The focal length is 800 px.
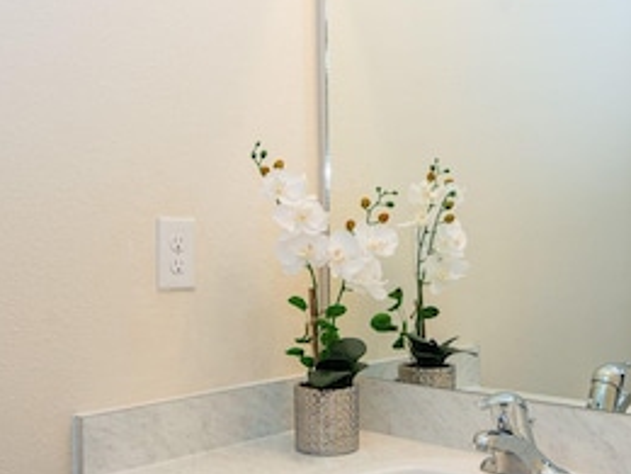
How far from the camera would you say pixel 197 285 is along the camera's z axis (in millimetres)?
1368

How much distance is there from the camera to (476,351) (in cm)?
140

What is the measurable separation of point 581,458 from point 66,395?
2.57 ft

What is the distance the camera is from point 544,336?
1.32m

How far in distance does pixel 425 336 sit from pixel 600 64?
0.56 meters

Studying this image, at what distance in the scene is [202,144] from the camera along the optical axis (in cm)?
138

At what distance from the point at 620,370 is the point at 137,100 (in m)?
0.86

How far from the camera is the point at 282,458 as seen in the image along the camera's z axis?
132 cm

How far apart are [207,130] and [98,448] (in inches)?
21.8

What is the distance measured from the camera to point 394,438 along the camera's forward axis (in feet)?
4.78

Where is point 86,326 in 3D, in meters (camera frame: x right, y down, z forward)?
(-0.35, 0.14, 1.22)

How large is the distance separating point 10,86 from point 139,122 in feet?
0.70

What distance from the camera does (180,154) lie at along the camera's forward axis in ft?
4.43

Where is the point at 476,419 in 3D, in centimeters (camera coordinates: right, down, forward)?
(27, 30, 134)

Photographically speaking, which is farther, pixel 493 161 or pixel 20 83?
pixel 493 161

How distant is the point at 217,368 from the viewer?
1406mm

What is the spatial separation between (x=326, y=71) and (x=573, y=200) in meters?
0.56

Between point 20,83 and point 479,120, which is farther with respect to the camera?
point 479,120

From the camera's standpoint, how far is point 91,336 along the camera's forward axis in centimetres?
123

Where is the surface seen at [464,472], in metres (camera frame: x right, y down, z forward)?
(0.23, 0.36, 1.21)

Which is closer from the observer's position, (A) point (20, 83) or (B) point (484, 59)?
(A) point (20, 83)
